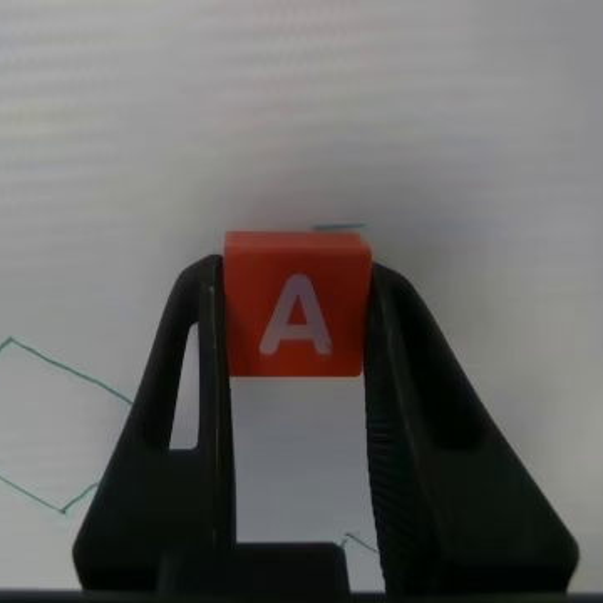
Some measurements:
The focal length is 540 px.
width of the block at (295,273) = 2.8 cm
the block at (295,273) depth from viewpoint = 10.8 cm
